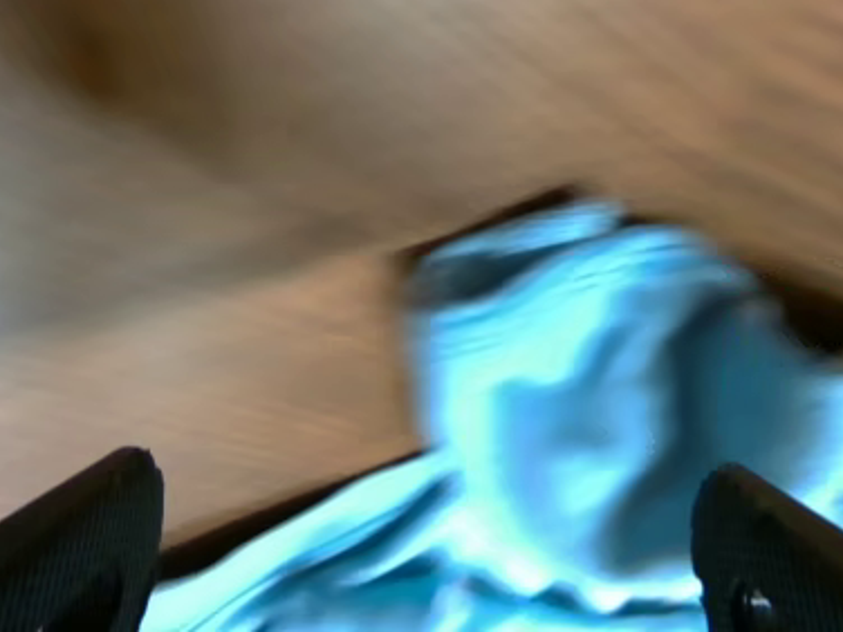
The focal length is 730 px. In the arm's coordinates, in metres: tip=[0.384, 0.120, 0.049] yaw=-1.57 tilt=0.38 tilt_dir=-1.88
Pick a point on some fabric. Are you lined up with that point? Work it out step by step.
Fabric: at (617, 375)
Going straight down, the gripper lands at: (323, 256)
Gap right in the image ≈ 0.063 m
Gap up in the image ≈ -0.038 m
Image right, in the arm's axes = (cos(yaw), sin(yaw)) = (cos(-1.57), sin(-1.57)) = (0.001, -1.000)
Image up, in the arm's axes = (-sin(yaw), cos(yaw)) = (1.000, 0.001)
Move = gap right × image right + gap up × image up = 0.063 × (0.001, -1.000) + (-0.038) × (1.000, 0.001) = (-0.038, -0.063) m
New position = tip + move = (0.384, 0.120) + (-0.038, -0.063) = (0.346, 0.057) m
Length of the move = √((-0.038)² + (-0.063)²) = 0.074 m
Lined up (within 0.02 m)? 0.074 ≥ 0.02, so no
